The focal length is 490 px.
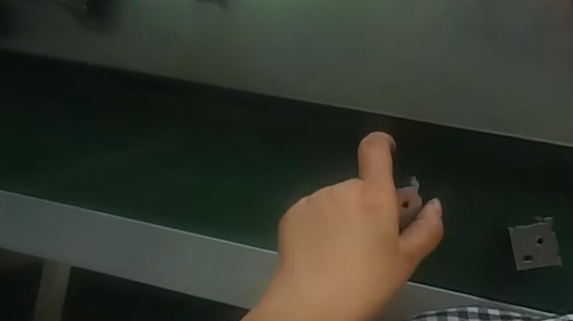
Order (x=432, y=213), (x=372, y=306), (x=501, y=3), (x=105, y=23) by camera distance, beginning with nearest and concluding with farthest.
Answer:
(x=372, y=306)
(x=432, y=213)
(x=501, y=3)
(x=105, y=23)

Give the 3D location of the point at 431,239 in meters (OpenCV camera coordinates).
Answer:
(0.091, 0.050, 0.304)

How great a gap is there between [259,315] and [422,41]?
0.235 metres

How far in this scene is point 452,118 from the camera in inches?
14.74

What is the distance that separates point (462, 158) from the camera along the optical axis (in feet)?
1.428

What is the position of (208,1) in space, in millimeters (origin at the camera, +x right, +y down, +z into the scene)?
(-60, -124, 390)

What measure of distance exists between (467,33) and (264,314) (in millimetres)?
250

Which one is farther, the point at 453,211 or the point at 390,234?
the point at 453,211

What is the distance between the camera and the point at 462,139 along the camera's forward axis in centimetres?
43.4

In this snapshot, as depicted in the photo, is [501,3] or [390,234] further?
[501,3]

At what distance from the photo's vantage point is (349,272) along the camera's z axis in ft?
0.893

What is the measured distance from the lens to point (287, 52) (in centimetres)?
38.1

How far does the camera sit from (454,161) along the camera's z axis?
1.437 ft

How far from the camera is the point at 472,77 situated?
368 mm

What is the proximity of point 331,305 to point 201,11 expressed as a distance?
249 millimetres

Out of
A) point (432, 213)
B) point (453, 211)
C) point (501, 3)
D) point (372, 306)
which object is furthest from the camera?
point (453, 211)

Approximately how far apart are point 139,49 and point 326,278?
0.786ft

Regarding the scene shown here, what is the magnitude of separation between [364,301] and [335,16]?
0.708ft

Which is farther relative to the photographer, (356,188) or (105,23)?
(105,23)

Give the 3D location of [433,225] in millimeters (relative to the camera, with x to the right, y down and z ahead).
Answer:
(93, 41, 308)

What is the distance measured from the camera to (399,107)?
1.246 ft

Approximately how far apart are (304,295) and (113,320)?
1.057m

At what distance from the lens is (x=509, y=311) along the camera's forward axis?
0.334m
